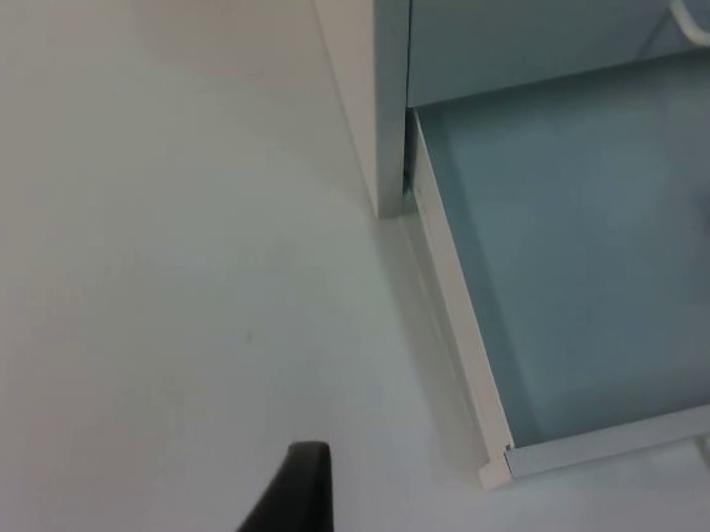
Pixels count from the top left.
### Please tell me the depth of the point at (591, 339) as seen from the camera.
Approximately 41.4 cm.

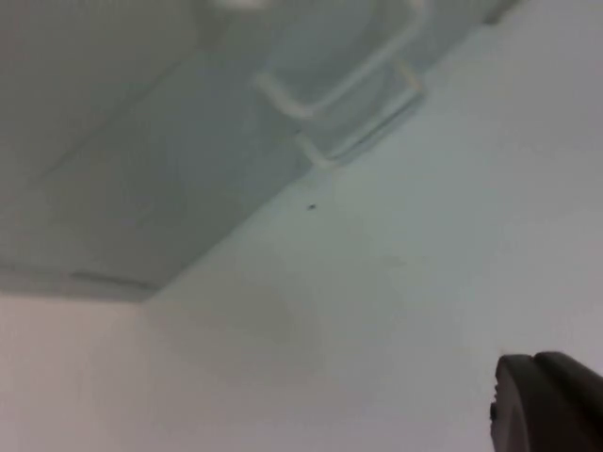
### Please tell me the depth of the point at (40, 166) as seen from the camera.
Approximately 18.8 cm.

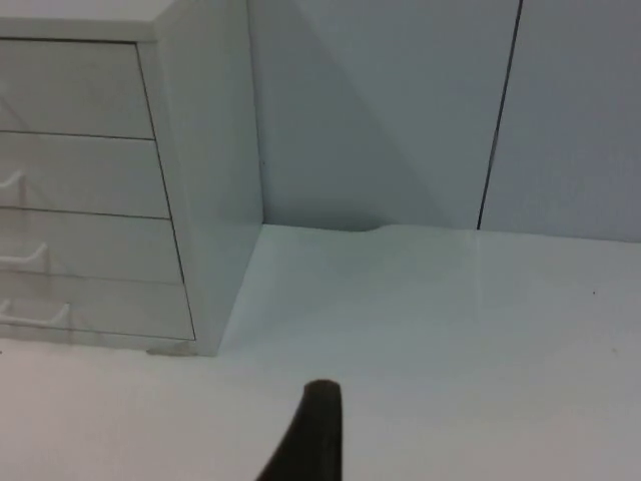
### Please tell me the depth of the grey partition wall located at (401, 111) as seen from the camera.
Approximately 71.6 cm.

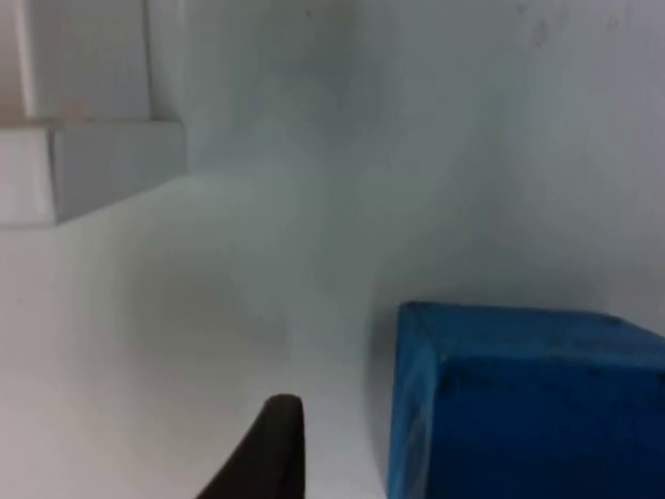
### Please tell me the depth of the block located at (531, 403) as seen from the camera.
Approximately 10.6 cm.

